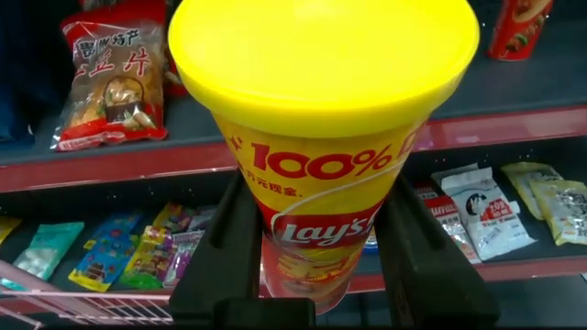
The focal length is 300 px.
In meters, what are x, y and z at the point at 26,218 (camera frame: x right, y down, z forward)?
(-0.844, 0.148, 0.920)

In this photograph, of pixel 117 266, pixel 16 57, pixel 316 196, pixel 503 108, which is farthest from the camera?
pixel 117 266

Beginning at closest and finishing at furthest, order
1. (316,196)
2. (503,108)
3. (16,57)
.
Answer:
1. (316,196)
2. (503,108)
3. (16,57)

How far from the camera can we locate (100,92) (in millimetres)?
449

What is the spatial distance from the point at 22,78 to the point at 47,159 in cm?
24.2

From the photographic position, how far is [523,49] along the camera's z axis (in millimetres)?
499

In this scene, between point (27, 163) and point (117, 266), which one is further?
point (117, 266)

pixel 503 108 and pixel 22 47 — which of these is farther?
pixel 22 47

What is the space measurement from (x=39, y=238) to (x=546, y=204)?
1.392 metres

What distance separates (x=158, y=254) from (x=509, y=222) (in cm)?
86.9

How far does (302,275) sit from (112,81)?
0.473 meters

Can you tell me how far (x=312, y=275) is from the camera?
110 millimetres

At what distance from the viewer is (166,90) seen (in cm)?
56.0

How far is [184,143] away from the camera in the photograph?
16.53 inches

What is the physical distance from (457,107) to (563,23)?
433 mm

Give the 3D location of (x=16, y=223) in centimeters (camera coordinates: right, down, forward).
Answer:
(-86.9, 16.0, 91.4)

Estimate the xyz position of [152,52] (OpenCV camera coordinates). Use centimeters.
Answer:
(-23.4, -19.3, 48.1)

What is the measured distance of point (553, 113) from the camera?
1.276 ft

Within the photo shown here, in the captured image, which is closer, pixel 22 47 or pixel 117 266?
pixel 22 47

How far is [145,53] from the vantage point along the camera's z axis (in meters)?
0.470

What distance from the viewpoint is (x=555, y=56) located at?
500mm

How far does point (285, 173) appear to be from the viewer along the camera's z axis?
0.064 m

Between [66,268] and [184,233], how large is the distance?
1.144ft
